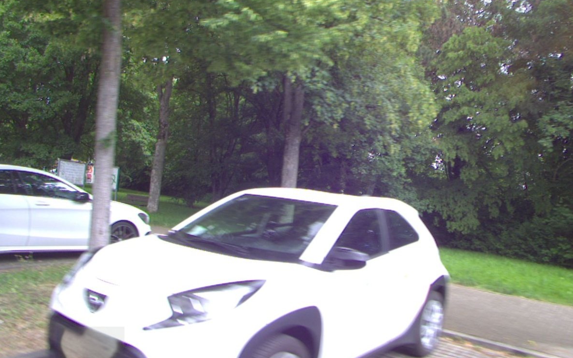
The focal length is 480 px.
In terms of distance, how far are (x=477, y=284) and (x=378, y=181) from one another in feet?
41.9

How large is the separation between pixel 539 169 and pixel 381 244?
2326cm

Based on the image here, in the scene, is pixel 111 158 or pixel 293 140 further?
pixel 293 140

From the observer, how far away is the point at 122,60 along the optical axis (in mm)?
5971

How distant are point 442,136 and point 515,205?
210 inches

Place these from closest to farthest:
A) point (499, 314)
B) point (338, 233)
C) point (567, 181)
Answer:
point (338, 233), point (499, 314), point (567, 181)

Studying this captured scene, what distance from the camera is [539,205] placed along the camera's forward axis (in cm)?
2312

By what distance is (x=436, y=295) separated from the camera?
4571 millimetres

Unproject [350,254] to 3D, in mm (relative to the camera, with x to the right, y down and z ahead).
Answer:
(448, 505, 3245)

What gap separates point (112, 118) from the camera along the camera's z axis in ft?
19.1

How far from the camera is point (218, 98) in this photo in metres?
27.4

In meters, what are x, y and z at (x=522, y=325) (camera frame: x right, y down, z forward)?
(3.07, 1.84, 5.89)

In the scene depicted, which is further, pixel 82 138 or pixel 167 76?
pixel 82 138

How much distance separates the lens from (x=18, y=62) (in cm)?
2304

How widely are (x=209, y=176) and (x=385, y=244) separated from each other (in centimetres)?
2999

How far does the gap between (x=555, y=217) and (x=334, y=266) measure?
20.7m

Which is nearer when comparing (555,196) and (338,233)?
(338,233)

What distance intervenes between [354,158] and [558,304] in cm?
1186

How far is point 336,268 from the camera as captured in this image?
3.14 metres

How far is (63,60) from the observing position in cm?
2291

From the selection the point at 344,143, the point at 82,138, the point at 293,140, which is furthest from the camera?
the point at 82,138

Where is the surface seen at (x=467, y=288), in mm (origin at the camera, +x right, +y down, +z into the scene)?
(3320, 1927, 8399)

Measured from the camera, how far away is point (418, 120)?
13249 millimetres
